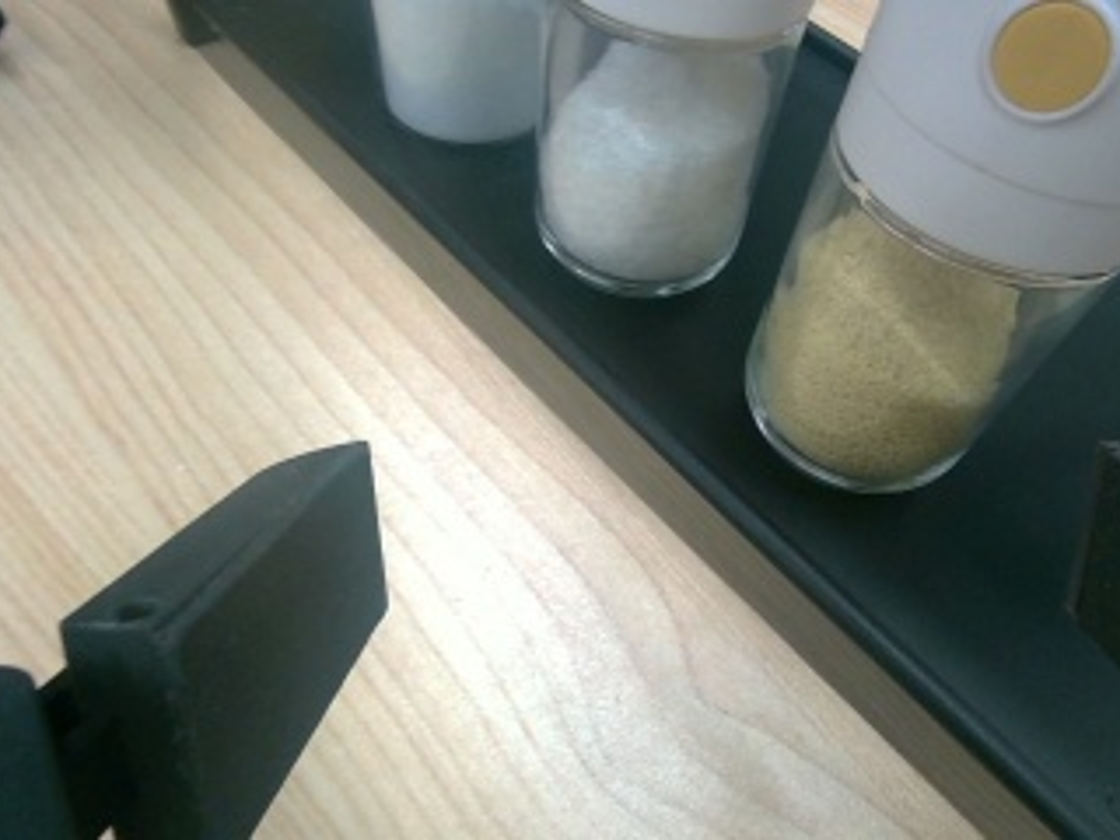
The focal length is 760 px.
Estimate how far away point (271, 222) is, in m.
0.224
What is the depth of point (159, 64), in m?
0.257
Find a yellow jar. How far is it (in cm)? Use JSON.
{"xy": [897, 330], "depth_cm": 15.1}
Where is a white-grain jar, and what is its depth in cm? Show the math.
Pixel: (656, 159)
Edges: (537, 148), (764, 148)
Size in the image = 764 − 537 = 227 px
Actual size ≈ 5.8 cm
Distance from the camera = focal length × actual size ÷ size in the image = 760 × 5.8 ÷ 227 = 19.4 cm
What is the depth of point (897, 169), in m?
0.132
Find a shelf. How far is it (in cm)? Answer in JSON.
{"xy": [971, 579], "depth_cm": 18.1}
